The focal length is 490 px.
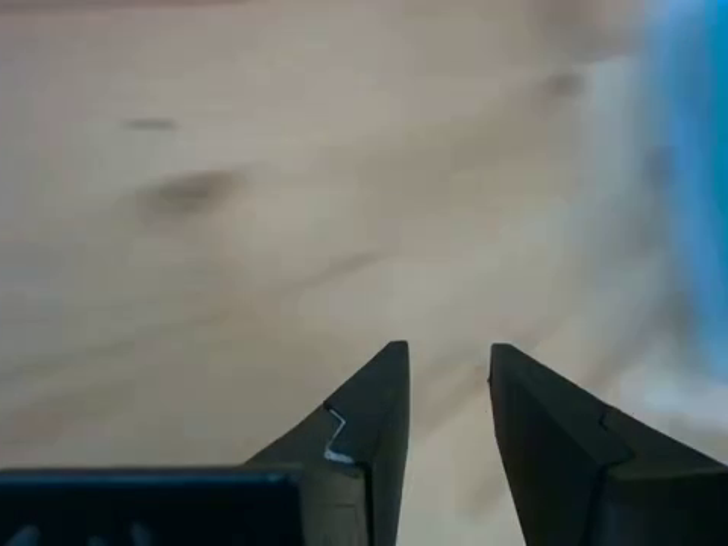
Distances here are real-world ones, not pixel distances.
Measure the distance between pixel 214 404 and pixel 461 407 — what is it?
0.085 meters

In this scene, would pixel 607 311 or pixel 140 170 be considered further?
pixel 607 311

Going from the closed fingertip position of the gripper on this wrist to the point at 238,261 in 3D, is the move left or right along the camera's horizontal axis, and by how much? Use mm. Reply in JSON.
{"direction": "left", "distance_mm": 49}

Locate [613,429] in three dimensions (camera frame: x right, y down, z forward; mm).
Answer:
(34, 21, 63)

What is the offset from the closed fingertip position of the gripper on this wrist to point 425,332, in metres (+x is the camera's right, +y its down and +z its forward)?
(0.000, -0.001, 0.048)

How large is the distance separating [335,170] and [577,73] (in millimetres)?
126

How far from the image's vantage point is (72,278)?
102 millimetres

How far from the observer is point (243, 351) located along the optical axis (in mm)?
122

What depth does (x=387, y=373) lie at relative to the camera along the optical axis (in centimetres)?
8.7

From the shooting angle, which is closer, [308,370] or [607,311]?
[308,370]

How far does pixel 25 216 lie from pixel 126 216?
0.056 ft

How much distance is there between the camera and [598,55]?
20.6cm

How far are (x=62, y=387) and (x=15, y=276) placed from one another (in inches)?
0.91

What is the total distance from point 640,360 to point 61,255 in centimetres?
24.0

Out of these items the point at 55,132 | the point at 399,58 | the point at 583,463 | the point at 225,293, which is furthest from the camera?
the point at 399,58

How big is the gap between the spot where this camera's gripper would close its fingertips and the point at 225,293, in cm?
5.6

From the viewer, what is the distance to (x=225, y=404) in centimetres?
12.0

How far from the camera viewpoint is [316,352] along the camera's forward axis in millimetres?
134

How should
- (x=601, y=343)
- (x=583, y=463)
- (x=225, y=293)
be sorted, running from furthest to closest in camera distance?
(x=601, y=343), (x=225, y=293), (x=583, y=463)

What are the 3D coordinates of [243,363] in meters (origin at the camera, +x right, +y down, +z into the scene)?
(-0.029, 0.022, 0.122)

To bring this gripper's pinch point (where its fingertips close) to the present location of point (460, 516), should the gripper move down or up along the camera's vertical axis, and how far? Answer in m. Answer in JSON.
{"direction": "down", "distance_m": 0.065}

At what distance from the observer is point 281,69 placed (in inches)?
4.99

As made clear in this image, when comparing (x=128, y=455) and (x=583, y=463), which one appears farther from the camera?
(x=128, y=455)

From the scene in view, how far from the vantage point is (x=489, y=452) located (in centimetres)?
17.5

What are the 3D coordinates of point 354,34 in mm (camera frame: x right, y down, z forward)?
(-3, -67, 140)

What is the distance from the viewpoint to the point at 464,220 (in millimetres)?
165

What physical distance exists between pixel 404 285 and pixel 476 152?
0.181 ft
